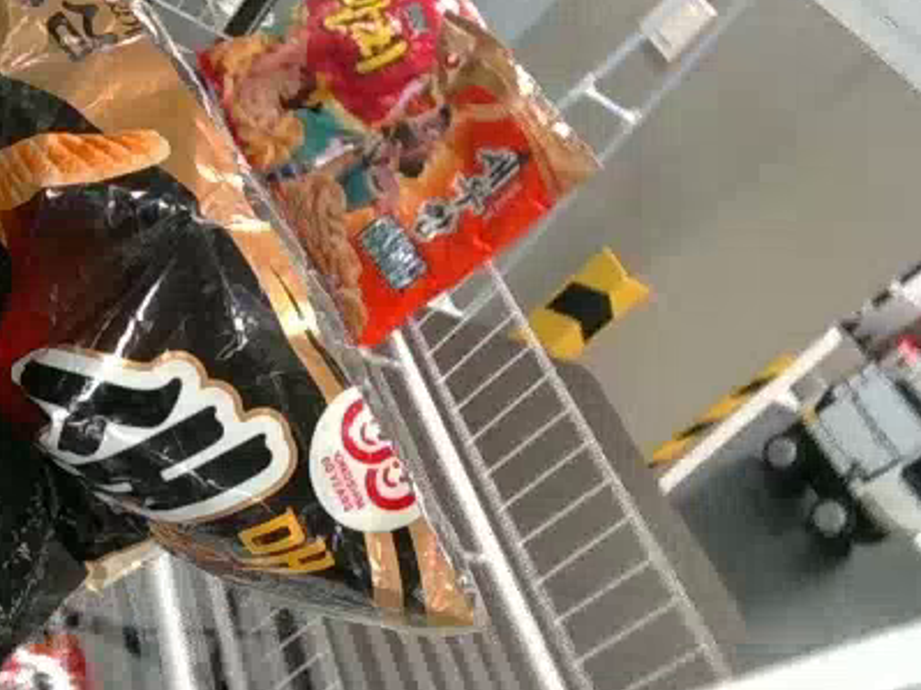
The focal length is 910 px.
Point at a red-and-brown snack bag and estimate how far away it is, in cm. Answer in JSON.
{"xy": [407, 144], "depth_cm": 62.5}
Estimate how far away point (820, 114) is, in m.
1.531
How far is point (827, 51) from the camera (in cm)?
151.7
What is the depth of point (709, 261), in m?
1.775
